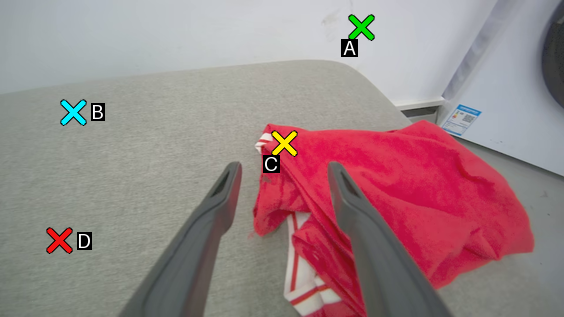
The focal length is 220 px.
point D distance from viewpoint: 158 millimeters
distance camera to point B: 269 millimeters
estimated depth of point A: 549 millimeters
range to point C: 182 millimeters
